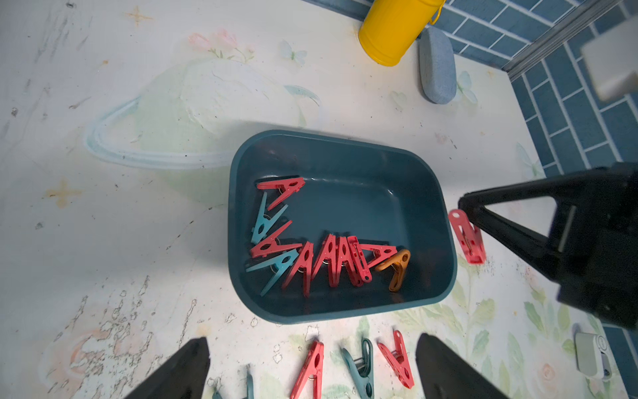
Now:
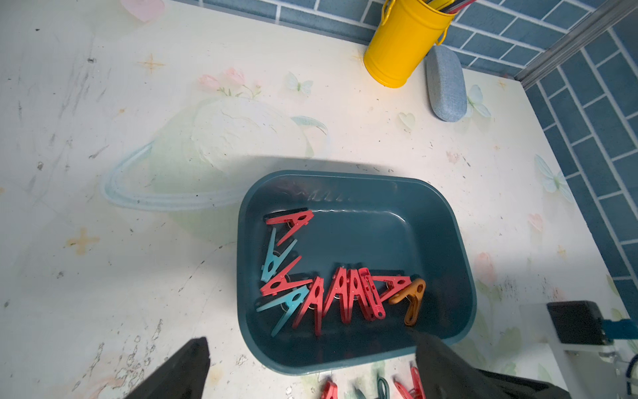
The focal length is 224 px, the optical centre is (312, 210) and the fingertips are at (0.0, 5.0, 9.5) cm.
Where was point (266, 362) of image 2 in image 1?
[256, 310]
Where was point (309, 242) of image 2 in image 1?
[300, 208]
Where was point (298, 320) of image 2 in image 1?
[287, 281]
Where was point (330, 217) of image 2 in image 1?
[321, 186]
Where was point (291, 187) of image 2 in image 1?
[283, 153]
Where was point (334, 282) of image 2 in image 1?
[323, 248]
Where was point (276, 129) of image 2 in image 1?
[268, 96]
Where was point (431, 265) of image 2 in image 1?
[417, 238]
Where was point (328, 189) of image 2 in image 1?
[320, 157]
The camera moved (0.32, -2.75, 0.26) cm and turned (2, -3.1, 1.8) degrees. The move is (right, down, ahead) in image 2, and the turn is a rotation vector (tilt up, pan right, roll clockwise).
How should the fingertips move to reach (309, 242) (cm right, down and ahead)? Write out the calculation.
In image 1: (300, 208)
Lens distortion: small, but non-square pixels can throw off triangulation
Estimated depth ≈ 26.9 cm
Right of the camera ≈ -0.3 cm
Down from the camera ≈ 3.6 cm
From the fingertips = (right, down, depth) − fingertips = (-0.3, 3.6, 26.9) − (0.0, 5.0, 9.5) = (-0.3, -1.4, 17.4) cm
Between the fingers? no
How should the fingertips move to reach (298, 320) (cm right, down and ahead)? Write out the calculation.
In image 1: (287, 281)
Lens distortion: small, but non-square pixels can throw off triangulation
Estimated depth ≈ 23.3 cm
Right of the camera ≈ -1.5 cm
Down from the camera ≈ 10.6 cm
From the fingertips = (right, down, depth) − fingertips = (-1.5, 10.6, 23.3) − (0.0, 5.0, 9.5) = (-1.5, 5.6, 13.8) cm
Between the fingers? no
